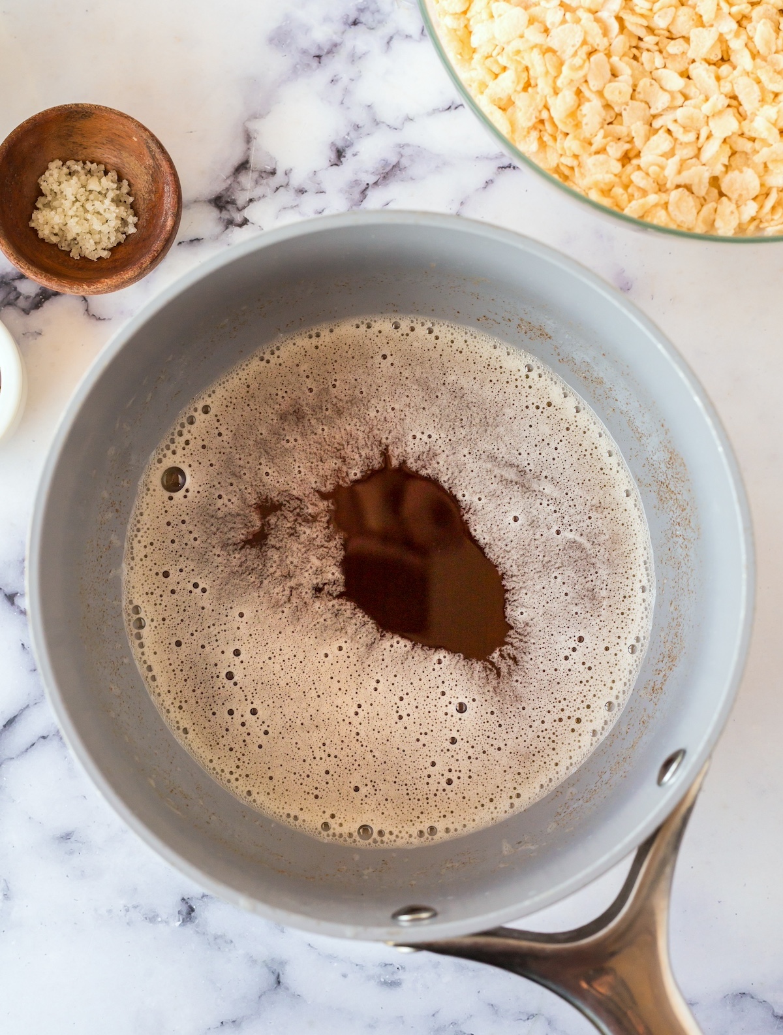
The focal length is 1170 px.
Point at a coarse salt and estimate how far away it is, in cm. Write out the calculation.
Pixel: (83, 209)
Edges: (38, 180), (125, 236)
Size in the image = sqrt((125 - 38)^2 + (236 - 180)^2) = 103 px
Real size ≈ 3.3 cm
Distance from the camera = focal length * real size / size in the image = 1170 * 3.3 / 103 = 37.5 cm
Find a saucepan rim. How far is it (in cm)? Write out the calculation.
Pixel: (203, 273)
Edges: (32, 615), (740, 496)
Size in the image = sqrt((740 - 32)^2 + (615 - 496)^2) = 718 px
Real size ≈ 19.7 cm
Distance from the camera = focal length * real size / size in the image = 1170 * 19.7 / 718 = 32.1 cm
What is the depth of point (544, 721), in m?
0.38
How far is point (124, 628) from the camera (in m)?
0.38
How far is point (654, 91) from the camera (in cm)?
34.9
